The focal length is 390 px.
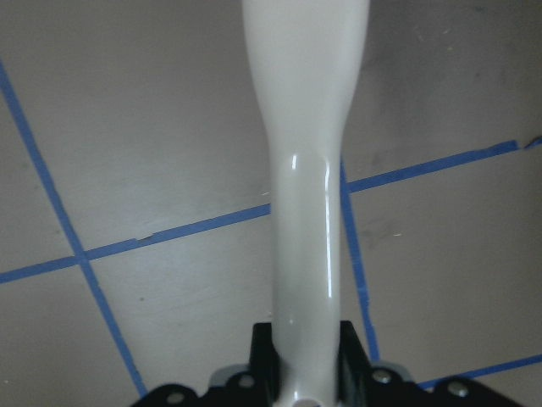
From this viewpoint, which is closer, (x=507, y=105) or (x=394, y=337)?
(x=507, y=105)

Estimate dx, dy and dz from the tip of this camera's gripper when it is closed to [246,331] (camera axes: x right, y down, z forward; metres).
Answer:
(-0.038, 0.069, 0.232)

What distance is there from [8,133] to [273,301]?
299 mm

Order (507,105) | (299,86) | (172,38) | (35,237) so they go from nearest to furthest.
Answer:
1. (299,86)
2. (172,38)
3. (507,105)
4. (35,237)

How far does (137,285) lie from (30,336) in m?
0.126

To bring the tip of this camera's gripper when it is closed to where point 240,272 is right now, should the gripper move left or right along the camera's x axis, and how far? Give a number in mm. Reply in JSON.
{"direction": "left", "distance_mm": 42}

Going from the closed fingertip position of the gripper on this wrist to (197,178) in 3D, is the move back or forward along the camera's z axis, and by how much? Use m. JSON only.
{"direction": "forward", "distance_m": 0.177}

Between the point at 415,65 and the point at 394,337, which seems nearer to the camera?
the point at 415,65

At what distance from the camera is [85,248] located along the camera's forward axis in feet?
1.168

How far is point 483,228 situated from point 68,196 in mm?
372

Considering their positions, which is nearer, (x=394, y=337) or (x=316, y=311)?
(x=316, y=311)

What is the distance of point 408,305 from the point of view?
1.270 ft

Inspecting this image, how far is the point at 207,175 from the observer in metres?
0.336

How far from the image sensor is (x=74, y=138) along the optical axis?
322 mm

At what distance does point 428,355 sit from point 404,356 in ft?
0.085

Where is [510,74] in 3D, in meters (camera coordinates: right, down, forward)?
(0.192, -0.106, 0.316)

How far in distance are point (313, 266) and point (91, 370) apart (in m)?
0.370

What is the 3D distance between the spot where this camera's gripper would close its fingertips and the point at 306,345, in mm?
33

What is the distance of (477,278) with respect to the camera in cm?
37.9

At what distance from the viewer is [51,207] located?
0.342 metres

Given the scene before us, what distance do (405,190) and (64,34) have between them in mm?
302

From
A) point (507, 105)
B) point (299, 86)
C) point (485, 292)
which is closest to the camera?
point (299, 86)

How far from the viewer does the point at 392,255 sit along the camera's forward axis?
0.368m

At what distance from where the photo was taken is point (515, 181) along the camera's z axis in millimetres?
346

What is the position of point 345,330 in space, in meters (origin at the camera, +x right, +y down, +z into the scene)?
(0.027, 0.047, 0.147)

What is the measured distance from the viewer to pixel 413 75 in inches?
12.35

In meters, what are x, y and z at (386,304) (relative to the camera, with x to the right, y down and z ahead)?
(0.112, 0.098, 0.386)
